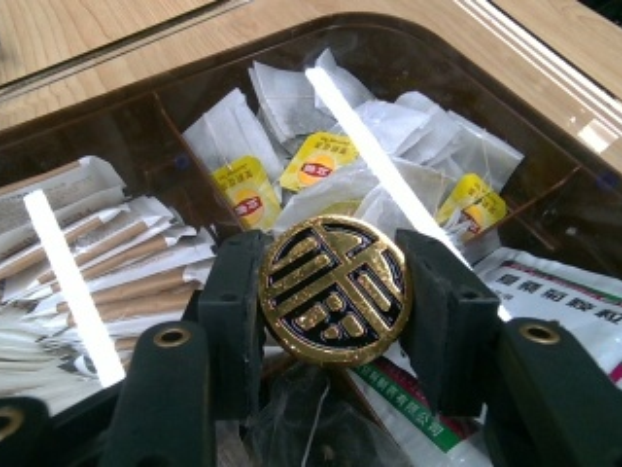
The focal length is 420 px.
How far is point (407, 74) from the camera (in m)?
0.213
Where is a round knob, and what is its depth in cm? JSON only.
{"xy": [335, 290], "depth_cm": 9.0}
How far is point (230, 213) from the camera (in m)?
0.156
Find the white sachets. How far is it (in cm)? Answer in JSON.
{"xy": [595, 300], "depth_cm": 14.7}
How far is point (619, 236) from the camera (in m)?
0.163
